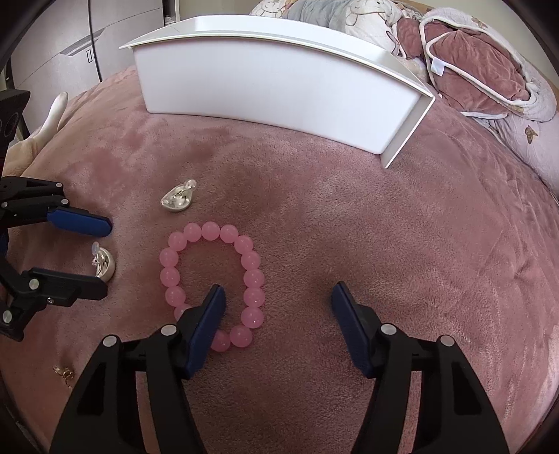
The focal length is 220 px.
farther of the white bin @ (x=279, y=83) and the point at (x=286, y=290) = the white bin @ (x=279, y=83)
farther item, the point at (x=328, y=87) vs the point at (x=319, y=357) = the point at (x=328, y=87)
the silver heart earring @ (x=103, y=265) ↔ the white bin @ (x=279, y=83) distance = 0.196 meters
